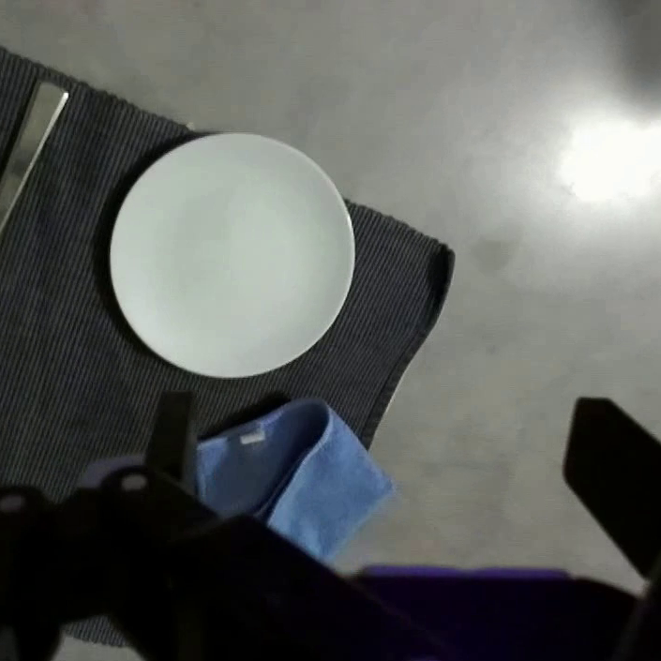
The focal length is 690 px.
Query: Is a gripper opening of 200mm wide enough to fit around the plate @ (x=233, y=251)? (yes/no)
Result: Yes.
Query: Picture-wise, does getting the blue towel @ (x=287, y=467) to the plate @ (x=233, y=251) require moving it down or up?
Result: Up.
